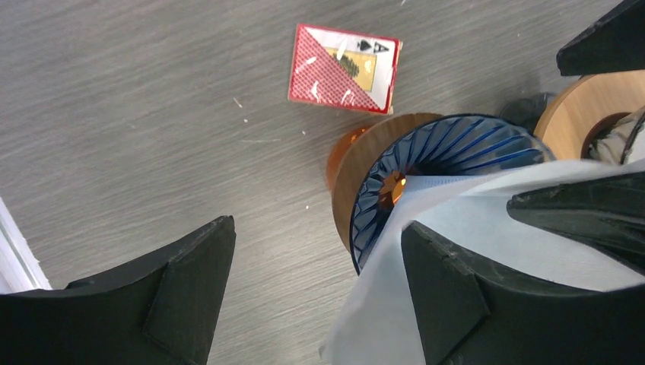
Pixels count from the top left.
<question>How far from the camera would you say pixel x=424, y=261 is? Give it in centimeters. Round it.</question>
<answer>11 cm.</answer>
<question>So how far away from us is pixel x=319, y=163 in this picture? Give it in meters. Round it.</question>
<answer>0.32 m.</answer>
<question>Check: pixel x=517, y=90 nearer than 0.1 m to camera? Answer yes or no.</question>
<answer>No.</answer>
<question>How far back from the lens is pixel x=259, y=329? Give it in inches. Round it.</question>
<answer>14 in.</answer>
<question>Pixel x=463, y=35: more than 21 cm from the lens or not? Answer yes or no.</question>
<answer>Yes.</answer>
